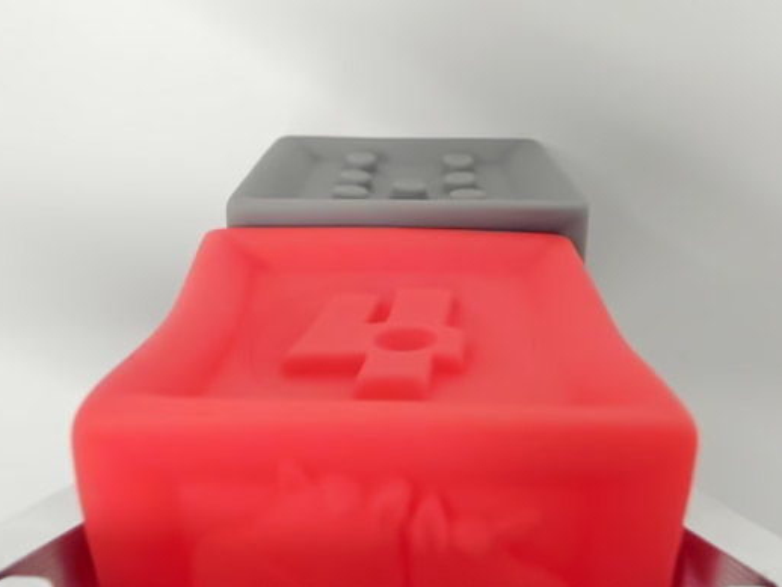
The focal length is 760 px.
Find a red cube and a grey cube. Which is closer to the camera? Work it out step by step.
Red cube: pixel (290, 447), depth ≈ 6.9 cm
Grey cube: pixel (504, 184), depth ≈ 13.1 cm
Compare the depths: 6.9 < 13.1
Answer: red cube
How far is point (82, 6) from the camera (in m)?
0.157
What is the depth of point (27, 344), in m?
0.178
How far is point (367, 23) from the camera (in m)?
0.157
